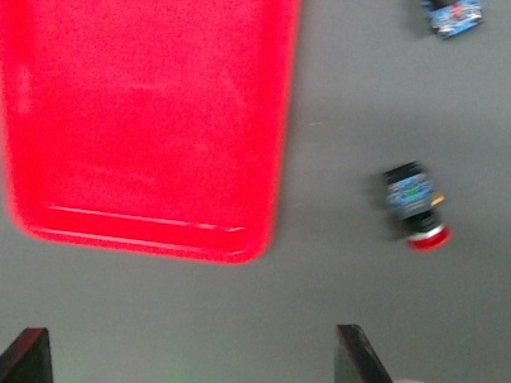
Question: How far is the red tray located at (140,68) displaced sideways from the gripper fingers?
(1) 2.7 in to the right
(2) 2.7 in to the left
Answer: 2

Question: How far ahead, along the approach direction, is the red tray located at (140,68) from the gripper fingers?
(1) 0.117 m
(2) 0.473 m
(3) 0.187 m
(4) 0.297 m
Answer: 4

